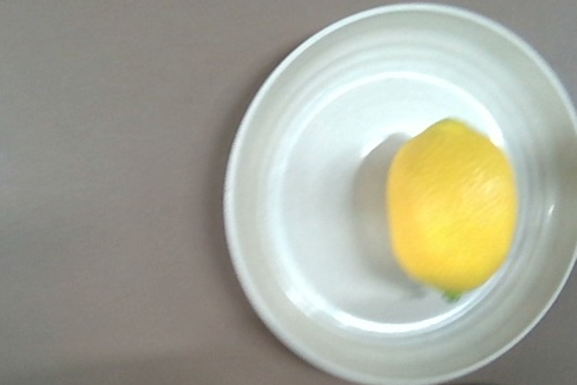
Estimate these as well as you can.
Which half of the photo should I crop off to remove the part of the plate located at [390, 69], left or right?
Right
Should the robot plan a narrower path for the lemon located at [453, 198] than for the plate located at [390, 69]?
Yes
